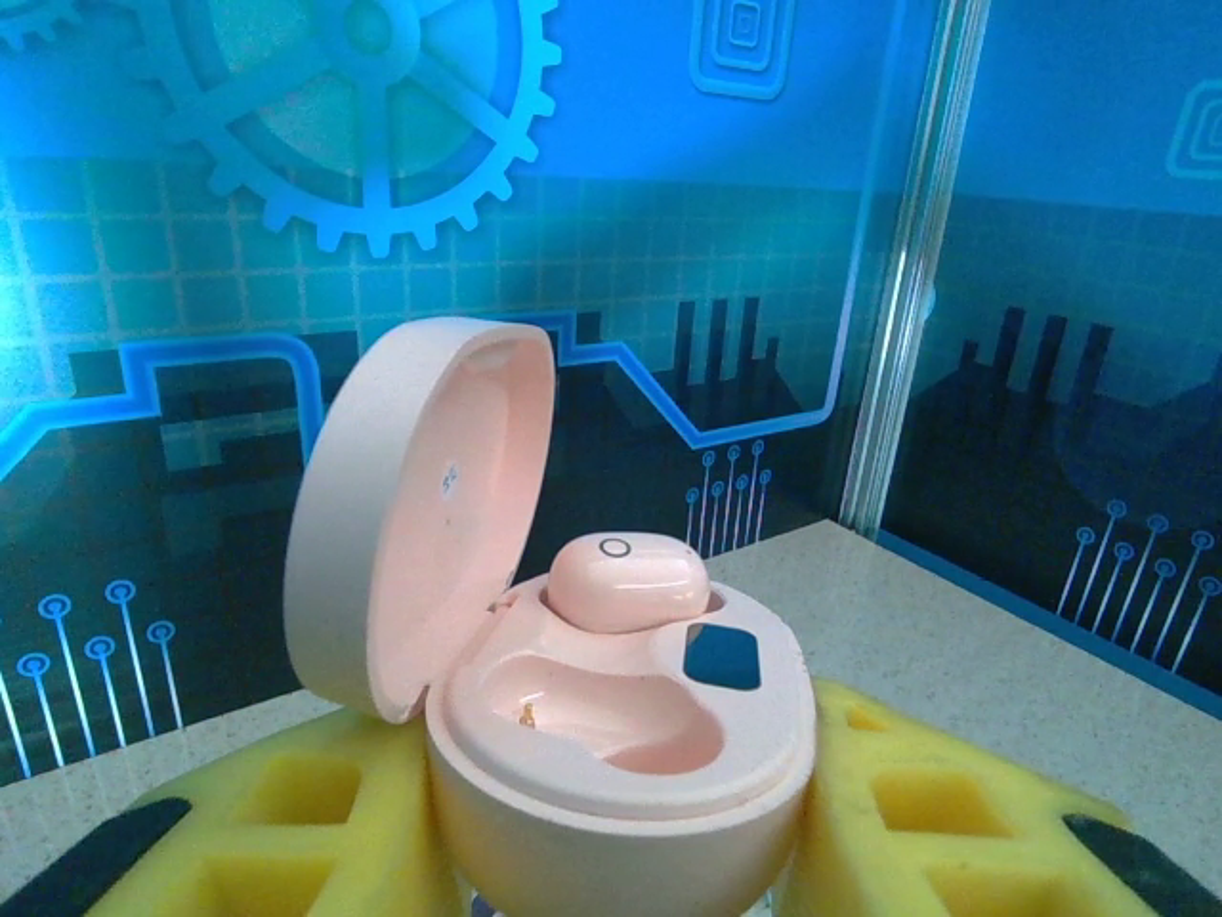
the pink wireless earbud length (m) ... 0.020
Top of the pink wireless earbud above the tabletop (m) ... 0.372
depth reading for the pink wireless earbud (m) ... 0.087
